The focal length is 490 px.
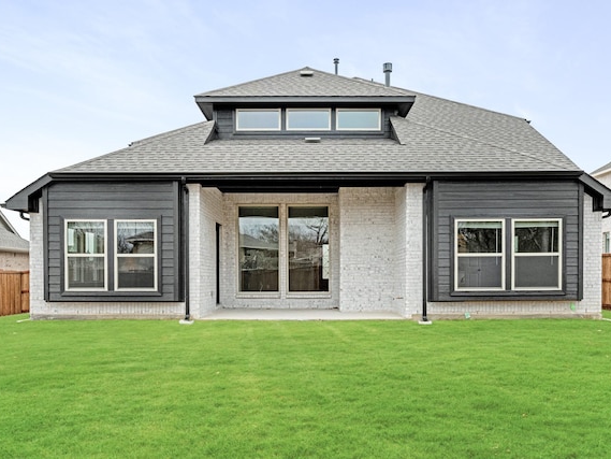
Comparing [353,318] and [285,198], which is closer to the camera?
[353,318]

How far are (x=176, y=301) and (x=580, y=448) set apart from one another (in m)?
8.71

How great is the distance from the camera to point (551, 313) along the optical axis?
35.4 feet

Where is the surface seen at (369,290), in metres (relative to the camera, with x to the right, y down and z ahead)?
(1.64, 1.55, 12.38)

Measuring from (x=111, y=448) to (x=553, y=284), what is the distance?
32.2 feet

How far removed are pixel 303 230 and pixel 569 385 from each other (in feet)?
29.5

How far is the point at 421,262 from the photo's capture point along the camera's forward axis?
10.8 metres

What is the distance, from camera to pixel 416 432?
3.71 metres

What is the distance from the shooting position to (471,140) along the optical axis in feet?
39.8

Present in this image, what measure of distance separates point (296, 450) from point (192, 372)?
9.00ft

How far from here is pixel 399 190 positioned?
11.8m

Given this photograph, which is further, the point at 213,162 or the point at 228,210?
the point at 228,210

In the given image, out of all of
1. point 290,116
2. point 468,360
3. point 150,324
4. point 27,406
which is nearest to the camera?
point 27,406

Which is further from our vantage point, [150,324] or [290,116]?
[290,116]

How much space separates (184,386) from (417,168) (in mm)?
7363

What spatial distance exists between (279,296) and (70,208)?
5.59m

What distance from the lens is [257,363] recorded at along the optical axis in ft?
20.5

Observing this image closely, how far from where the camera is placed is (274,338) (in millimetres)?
8371

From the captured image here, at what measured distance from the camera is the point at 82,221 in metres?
10.9

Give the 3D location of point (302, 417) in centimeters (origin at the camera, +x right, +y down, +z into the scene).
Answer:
(-3, 157, 408)

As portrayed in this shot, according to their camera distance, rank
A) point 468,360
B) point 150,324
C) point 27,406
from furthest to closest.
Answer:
1. point 150,324
2. point 468,360
3. point 27,406

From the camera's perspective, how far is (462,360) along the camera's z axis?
636cm

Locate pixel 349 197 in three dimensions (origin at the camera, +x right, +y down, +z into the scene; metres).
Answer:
(1.13, -0.83, 12.51)
